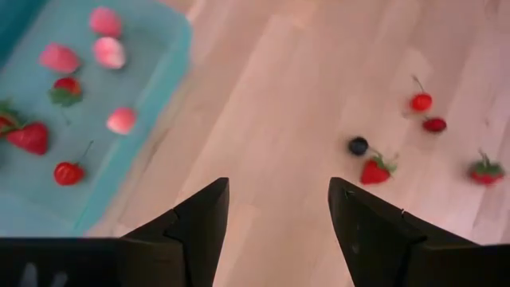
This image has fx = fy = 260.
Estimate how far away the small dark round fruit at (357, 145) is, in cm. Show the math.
Physical size ≈ 2.4 cm
Opposite edges: (349, 141), (367, 150)
Apparent size = sqrt((367 - 349)^2 + (150 - 141)^2) = 20 px
Distance from the camera = focal length * physical size / apparent size = 260 * 2.4 / 20 = 31.2 cm
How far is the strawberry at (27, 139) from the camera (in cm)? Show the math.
Physical size ≈ 2.9 cm
Opposite edges: (24, 149), (33, 123)
Apparent size = sqrt((33 - 24)^2 + (149 - 123)^2) = 28 px
Distance from the camera = focal length * physical size / apparent size = 260 * 2.9 / 28 = 26.9 cm
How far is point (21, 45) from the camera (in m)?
0.289
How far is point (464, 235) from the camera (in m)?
0.354
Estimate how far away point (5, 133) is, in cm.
27.3
